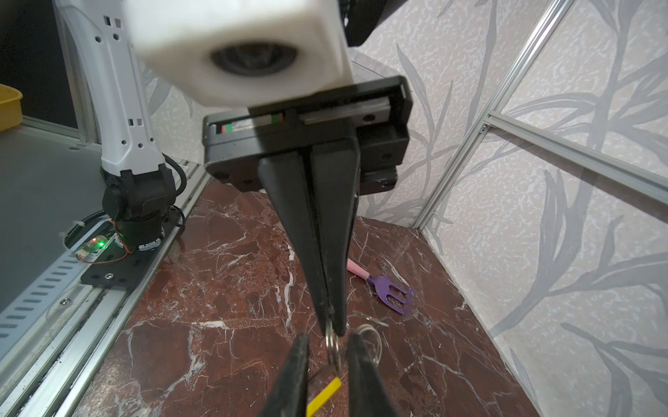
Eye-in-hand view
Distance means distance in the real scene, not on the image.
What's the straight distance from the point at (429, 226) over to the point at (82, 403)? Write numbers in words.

ninety centimetres

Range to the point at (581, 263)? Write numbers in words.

forty-five centimetres

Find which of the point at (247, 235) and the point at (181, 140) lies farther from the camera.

the point at (181, 140)

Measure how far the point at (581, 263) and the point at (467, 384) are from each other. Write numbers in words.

thirty-one centimetres

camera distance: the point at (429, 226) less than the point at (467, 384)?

no

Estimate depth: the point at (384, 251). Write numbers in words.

sixty-seven centimetres

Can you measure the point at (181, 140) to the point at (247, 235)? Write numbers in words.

thirty-six centimetres

